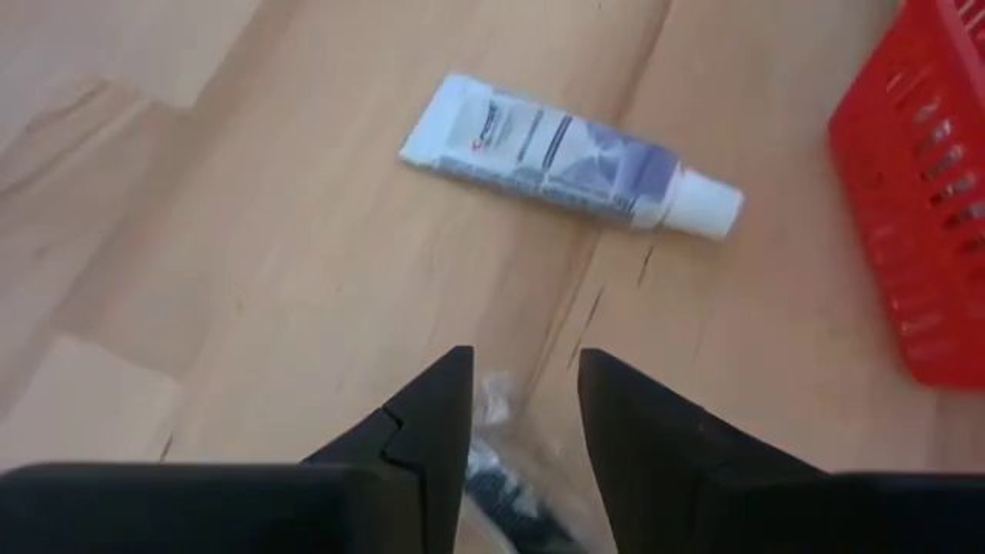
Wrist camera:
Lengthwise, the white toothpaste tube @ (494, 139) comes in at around 100 mm.
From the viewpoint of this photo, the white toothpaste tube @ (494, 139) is 156 mm away.
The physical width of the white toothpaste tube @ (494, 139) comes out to 27 mm.
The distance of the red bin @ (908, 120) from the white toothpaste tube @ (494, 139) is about 112 mm.
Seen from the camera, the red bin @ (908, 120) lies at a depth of 130 mm.
